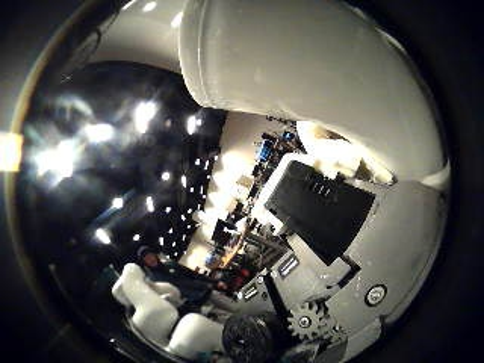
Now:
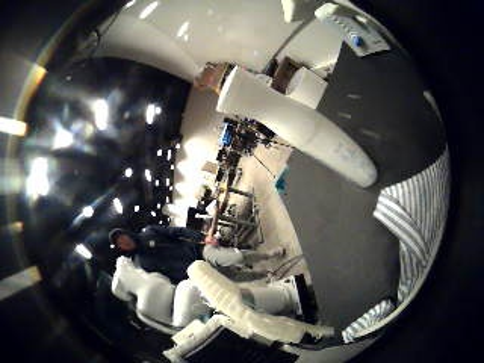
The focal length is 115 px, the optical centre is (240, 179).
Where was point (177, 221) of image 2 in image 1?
[204, 228]
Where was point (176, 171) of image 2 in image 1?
[211, 181]
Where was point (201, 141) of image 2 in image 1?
[239, 154]
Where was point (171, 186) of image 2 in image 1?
[204, 195]
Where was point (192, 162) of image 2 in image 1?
[228, 174]
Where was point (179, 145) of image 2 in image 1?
[217, 157]
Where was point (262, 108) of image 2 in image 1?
moved
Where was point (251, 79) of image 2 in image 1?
moved
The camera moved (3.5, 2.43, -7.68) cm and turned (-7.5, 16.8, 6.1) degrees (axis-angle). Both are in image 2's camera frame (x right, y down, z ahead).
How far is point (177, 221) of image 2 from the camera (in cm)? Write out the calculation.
In image 1: (204, 228)
Lens distortion: too large to triangulate
Depth ≈ 715.1 cm
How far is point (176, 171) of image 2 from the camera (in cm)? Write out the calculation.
In image 1: (211, 181)
Lens distortion: too large to triangulate
Depth ≈ 657.7 cm
